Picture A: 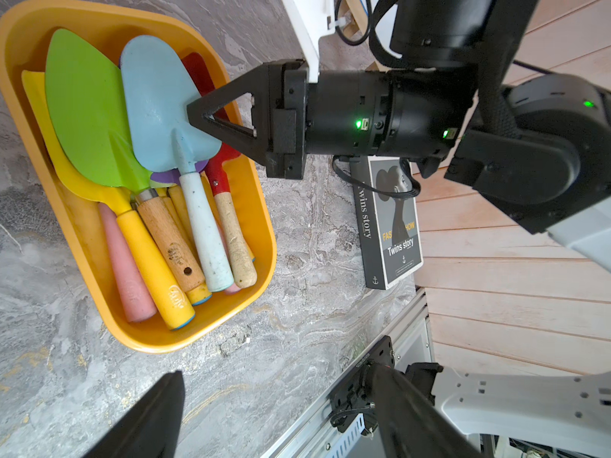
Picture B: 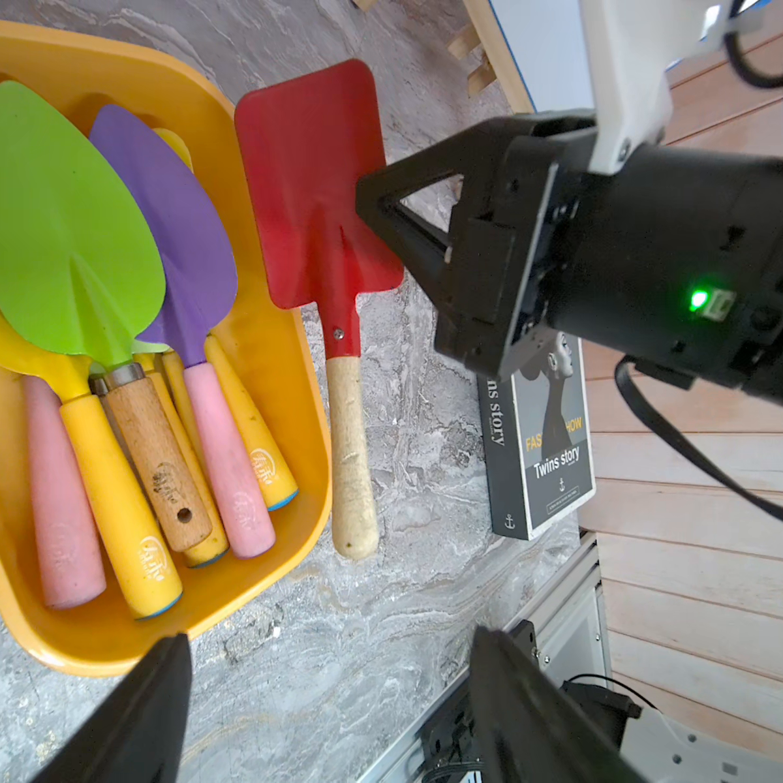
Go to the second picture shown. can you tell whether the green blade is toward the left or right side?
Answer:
Left.
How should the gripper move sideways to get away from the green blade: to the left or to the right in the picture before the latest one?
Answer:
Right.
